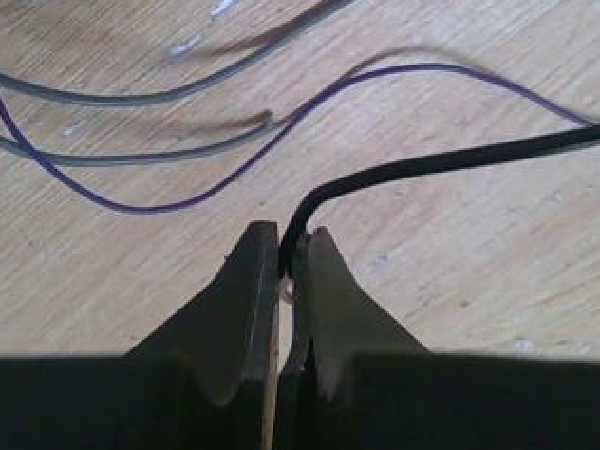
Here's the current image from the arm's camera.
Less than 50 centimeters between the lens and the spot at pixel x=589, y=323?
Yes.
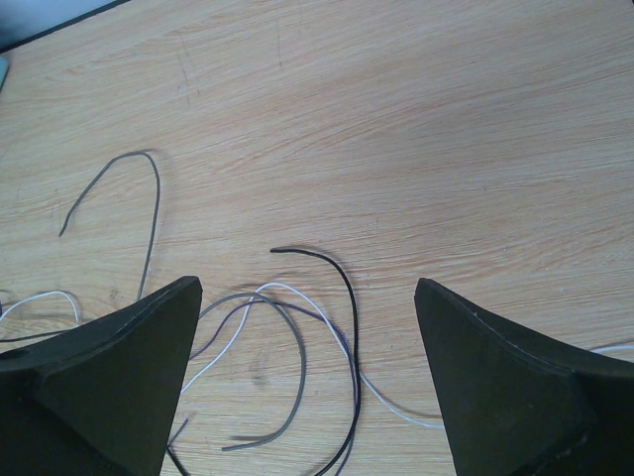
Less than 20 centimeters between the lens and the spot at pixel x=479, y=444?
Yes.
